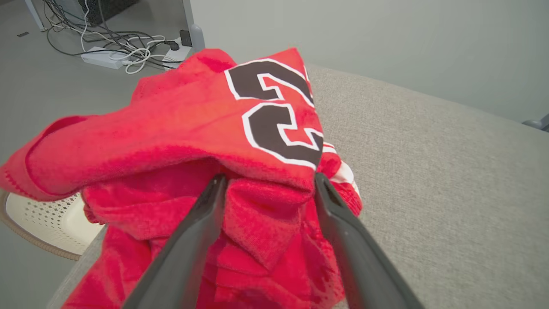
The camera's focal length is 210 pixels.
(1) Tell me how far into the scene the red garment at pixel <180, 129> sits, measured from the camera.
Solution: 8.9 cm.
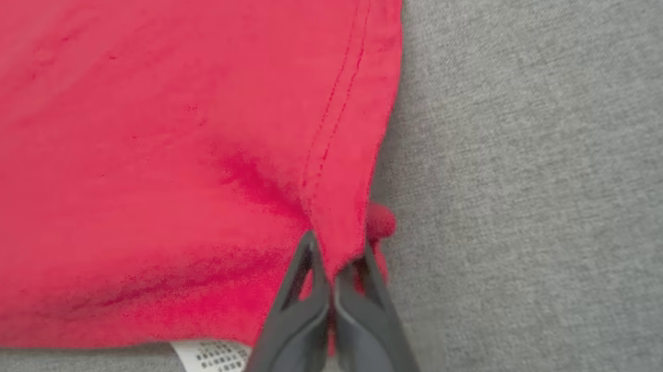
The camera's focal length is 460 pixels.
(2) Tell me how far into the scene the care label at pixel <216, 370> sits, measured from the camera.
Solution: 13.1 cm.
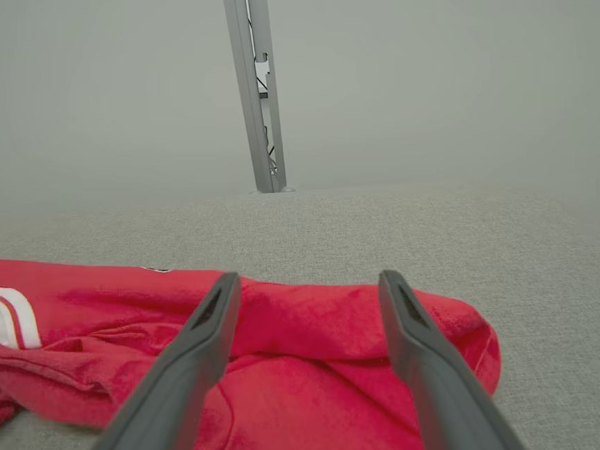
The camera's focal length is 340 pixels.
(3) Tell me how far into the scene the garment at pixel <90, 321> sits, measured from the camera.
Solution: 21.6 cm.
